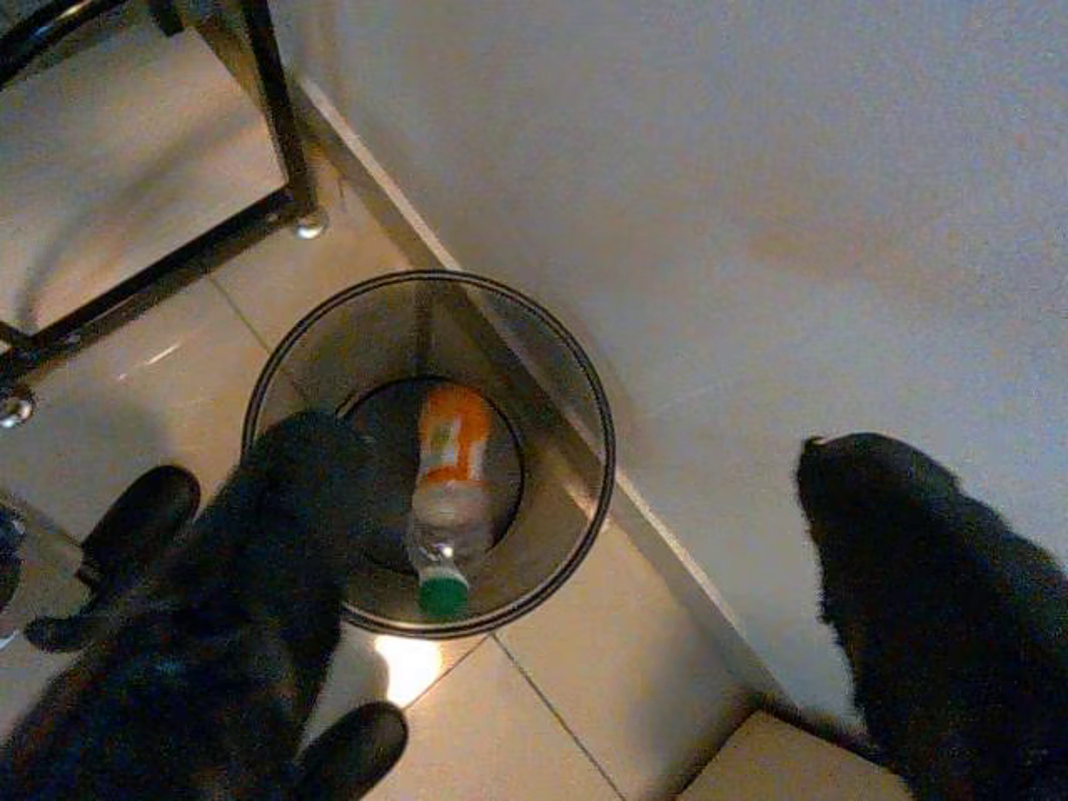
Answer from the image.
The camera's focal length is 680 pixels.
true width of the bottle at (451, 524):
62 mm.
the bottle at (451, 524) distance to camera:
538 mm.
